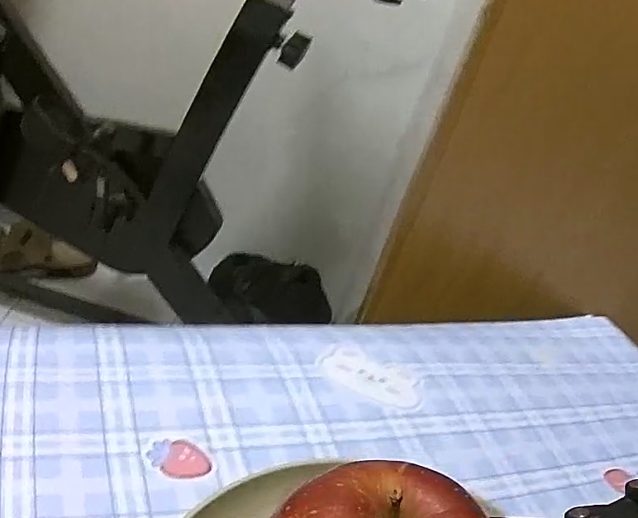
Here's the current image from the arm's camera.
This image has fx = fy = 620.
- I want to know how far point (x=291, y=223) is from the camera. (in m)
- 1.227 m
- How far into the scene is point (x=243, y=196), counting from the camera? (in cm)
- 120.7 cm
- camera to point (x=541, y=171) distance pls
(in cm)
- 49.7 cm
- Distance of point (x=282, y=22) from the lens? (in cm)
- 78.0 cm
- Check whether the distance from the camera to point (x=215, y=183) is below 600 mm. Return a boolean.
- false
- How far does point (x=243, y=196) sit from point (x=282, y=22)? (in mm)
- 477 mm
